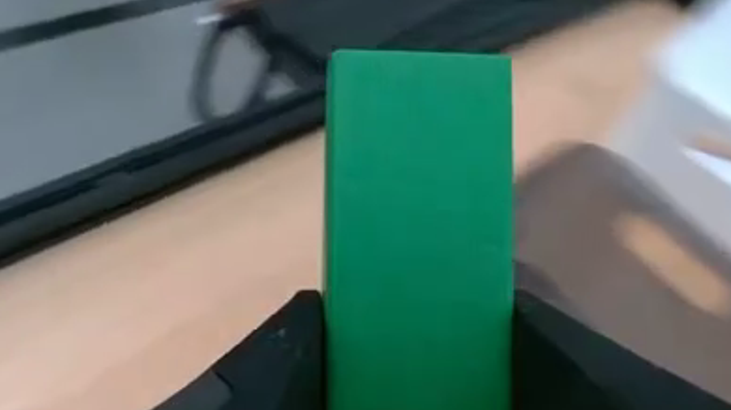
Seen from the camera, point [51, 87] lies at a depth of 1.406 m.
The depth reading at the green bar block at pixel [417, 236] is 0.092 m.
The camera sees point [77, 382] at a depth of 0.230 m.
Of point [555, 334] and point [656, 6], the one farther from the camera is point [656, 6].
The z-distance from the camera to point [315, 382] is 0.087 m.
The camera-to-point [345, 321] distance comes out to 0.090 m.
